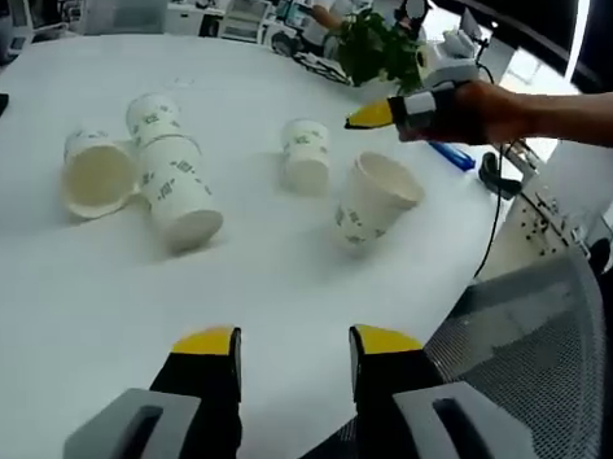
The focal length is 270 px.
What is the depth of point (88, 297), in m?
0.159
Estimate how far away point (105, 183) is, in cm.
20.4
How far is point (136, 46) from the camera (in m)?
0.646
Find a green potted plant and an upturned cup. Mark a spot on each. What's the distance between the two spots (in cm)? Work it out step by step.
Green potted plant: pixel (379, 46), depth: about 67.2 cm
Upturned cup: pixel (307, 157), depth: about 32.1 cm
Difference across the image: about 45.2 cm
Depth difference = 67.2 - 32.1 = 35.1 cm
Distance = sqrt(difference across the image^2 + depth difference^2) = sqrt(45.2^2 + 35.1^2) = 57.2 cm
